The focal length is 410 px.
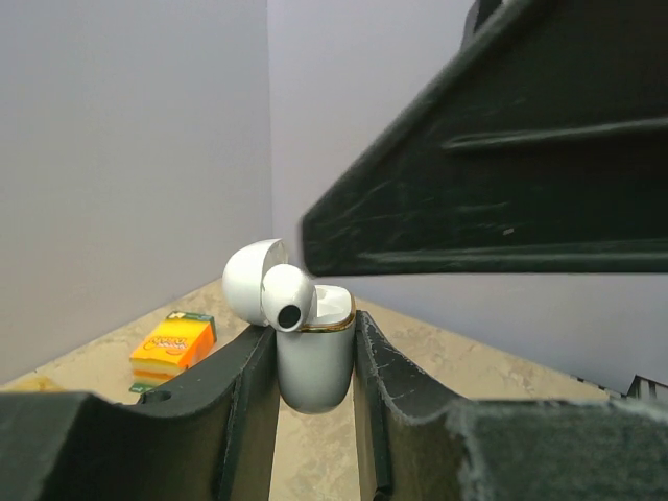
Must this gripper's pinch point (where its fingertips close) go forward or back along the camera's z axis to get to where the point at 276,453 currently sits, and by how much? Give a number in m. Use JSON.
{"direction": "forward", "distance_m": 0.324}

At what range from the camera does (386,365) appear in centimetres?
9.2

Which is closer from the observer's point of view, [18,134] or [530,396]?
[18,134]

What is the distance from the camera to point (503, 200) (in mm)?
74

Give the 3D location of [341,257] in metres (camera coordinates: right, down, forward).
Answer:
(0.000, 0.001, 0.080)

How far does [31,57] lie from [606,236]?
2.059 feet

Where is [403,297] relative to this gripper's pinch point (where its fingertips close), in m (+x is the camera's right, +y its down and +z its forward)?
(0.132, 0.063, 0.658)

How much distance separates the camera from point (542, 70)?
0.230ft

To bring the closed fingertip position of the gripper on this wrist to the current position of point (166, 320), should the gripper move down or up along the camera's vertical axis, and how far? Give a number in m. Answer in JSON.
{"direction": "down", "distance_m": 0.078}

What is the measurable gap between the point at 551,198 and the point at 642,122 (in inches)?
0.74

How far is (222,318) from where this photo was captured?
0.711 metres

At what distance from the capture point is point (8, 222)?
1.665ft

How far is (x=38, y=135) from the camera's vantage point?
508mm

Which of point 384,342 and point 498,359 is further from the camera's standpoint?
point 498,359

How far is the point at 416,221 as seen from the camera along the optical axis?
0.077 metres

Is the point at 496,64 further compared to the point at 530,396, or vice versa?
the point at 530,396

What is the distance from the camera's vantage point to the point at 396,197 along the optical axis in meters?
0.077

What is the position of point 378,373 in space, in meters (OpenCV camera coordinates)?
(0.008, 0.026, 0.087)

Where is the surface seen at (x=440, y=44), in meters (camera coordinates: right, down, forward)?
(0.151, -0.315, 0.608)

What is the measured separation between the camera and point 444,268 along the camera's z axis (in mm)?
77

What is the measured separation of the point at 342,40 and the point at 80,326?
0.630m

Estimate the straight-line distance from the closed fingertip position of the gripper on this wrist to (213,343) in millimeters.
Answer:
539

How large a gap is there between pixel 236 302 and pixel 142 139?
2.021 feet

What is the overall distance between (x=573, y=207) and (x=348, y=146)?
71.6cm

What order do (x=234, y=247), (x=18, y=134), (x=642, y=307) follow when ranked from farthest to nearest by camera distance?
(x=234, y=247), (x=642, y=307), (x=18, y=134)

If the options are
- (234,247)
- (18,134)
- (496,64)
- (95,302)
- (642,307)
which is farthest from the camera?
(234,247)

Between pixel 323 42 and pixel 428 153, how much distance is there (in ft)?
2.405
